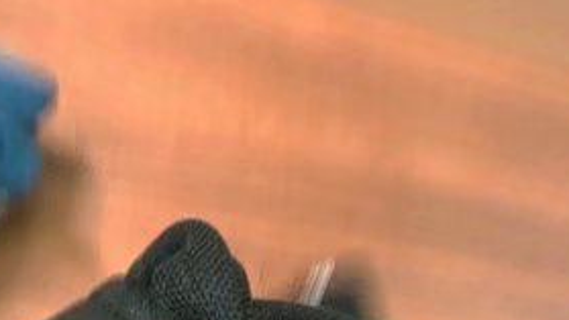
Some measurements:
> How far does the surface at x=188, y=84 lie from the point of view of this shot?
52.9 cm.
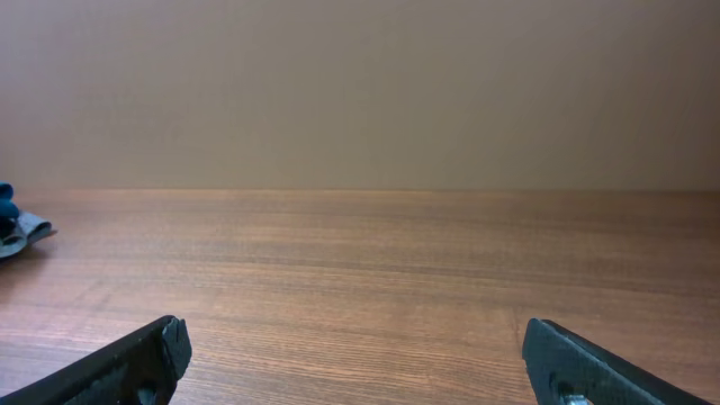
> How far does the plain wall at x=360, y=90 lie from the point of view of this shot?
56.8 cm.
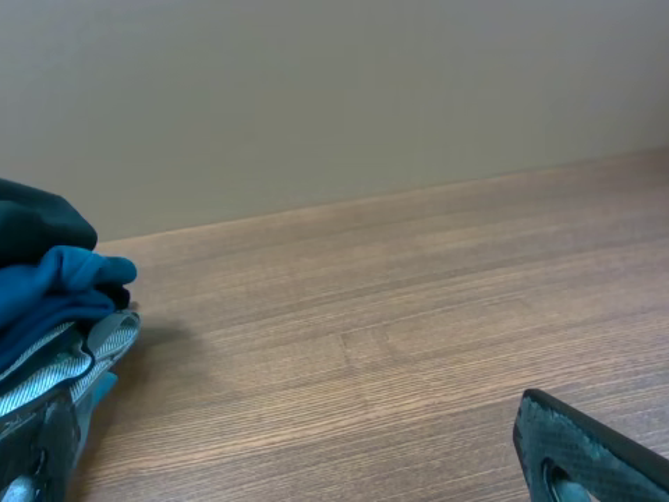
> How far does the surface at x=605, y=400 lie from the point of view of this shot?
31.6 cm.
